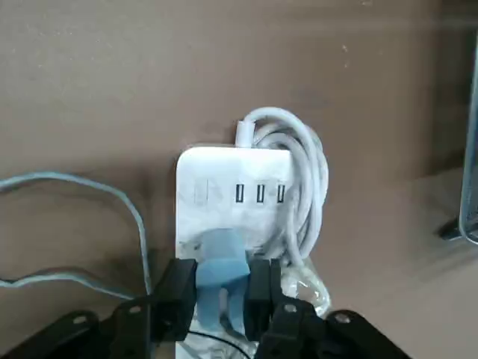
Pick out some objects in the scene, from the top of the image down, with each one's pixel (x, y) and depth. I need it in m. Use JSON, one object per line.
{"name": "coiled white cable", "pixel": [268, 127], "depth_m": 0.198}
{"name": "white power strip", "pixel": [243, 189], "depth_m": 0.186}

